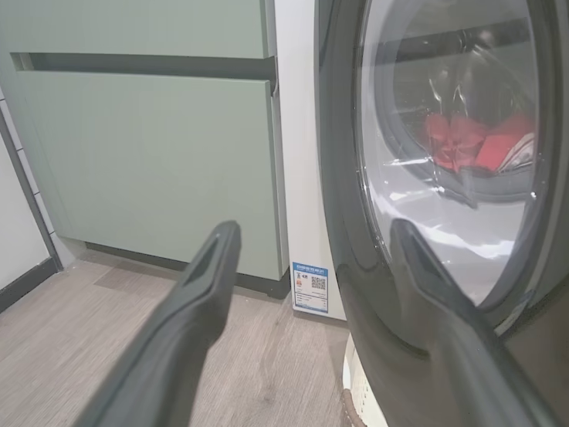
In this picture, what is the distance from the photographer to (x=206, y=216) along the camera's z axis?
76.2 centimetres

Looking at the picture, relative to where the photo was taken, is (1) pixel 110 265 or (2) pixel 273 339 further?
(1) pixel 110 265

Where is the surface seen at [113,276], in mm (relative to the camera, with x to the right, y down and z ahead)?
(-426, 157, 999)

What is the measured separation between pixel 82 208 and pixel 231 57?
544 mm

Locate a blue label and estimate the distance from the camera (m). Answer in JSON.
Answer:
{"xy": [310, 288], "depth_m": 0.733}

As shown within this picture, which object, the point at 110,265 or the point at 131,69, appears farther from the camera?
the point at 110,265

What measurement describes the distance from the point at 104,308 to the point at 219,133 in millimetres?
518

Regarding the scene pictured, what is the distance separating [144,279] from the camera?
38.41 inches

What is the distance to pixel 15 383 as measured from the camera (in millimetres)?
732

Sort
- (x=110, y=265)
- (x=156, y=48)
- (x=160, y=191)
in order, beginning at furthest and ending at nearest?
(x=110, y=265) > (x=160, y=191) > (x=156, y=48)

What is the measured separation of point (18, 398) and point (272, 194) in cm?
57.7

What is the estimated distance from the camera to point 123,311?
0.881 m

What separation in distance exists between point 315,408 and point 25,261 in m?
0.776

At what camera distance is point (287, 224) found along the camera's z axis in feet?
2.315

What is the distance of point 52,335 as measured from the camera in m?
0.834

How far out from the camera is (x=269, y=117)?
0.604 meters

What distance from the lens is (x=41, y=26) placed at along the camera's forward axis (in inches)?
27.48

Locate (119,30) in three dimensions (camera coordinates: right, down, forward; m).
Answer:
(-0.266, -0.297, 0.636)
